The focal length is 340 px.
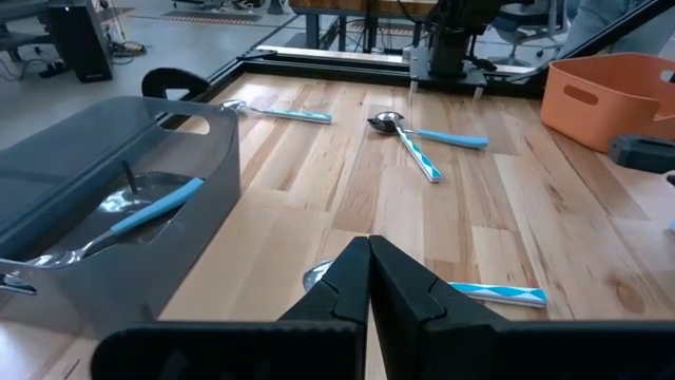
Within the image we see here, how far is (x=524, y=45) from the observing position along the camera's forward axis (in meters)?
3.191

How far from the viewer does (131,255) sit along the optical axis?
194 millimetres

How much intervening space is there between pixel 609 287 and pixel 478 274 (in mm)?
100

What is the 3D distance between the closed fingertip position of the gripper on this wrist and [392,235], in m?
0.197

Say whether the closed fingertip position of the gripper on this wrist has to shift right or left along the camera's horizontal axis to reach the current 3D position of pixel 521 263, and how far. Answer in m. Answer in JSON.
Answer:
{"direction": "right", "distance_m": 0.140}

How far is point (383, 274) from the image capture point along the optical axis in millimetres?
82

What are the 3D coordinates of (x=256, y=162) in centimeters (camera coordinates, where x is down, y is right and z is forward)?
(-3.5, -9.5, 39.2)

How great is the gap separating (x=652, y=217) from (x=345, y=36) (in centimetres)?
228.1

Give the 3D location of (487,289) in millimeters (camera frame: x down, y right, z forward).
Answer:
(70, 107, 247)

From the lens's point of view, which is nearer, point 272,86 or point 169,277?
point 169,277

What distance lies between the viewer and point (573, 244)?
299mm

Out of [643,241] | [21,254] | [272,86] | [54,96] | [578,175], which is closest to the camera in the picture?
[21,254]

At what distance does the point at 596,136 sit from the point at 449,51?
25.5cm

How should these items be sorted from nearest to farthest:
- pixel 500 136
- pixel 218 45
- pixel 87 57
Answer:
pixel 500 136, pixel 87 57, pixel 218 45

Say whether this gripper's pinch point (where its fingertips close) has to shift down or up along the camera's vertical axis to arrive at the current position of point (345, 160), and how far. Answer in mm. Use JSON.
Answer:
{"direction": "up", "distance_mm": 56}

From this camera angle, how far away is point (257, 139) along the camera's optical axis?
434 millimetres

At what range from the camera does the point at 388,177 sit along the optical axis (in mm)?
374

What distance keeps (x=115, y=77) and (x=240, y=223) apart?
3.414 m

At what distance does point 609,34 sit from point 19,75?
4087 millimetres

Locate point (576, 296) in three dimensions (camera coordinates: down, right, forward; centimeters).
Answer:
(7.8, 17.9, 25.5)

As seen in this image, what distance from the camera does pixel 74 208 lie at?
30.8 cm

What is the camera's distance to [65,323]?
20.8 centimetres

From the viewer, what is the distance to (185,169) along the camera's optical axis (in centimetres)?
34.8

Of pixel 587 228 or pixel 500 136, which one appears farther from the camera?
pixel 500 136

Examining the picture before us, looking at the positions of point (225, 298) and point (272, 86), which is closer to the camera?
point (225, 298)

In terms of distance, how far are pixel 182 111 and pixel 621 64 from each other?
60.4 cm

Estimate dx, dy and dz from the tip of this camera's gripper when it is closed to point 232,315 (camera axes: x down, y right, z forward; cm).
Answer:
(6.5, -8.4, 12.5)
